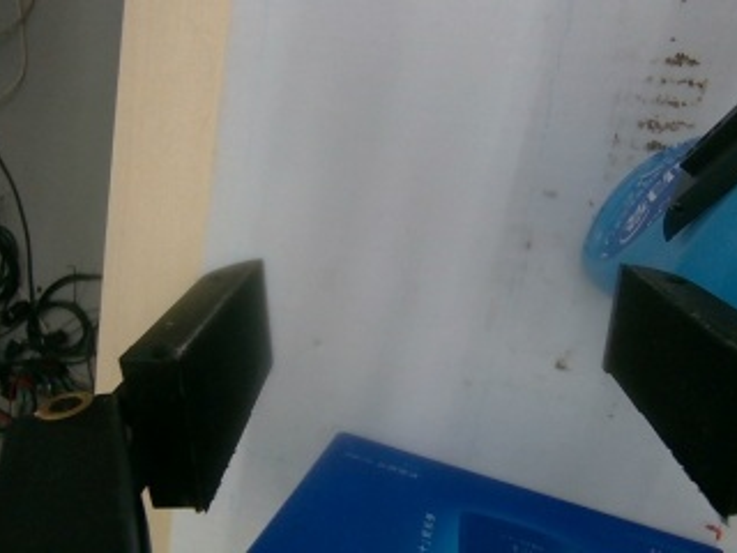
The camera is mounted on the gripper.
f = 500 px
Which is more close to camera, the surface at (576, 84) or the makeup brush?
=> no makeup brush visible
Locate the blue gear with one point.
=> not found
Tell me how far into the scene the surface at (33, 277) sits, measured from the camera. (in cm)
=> 122.8 centimetres
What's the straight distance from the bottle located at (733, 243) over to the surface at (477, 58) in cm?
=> 19.8 centimetres
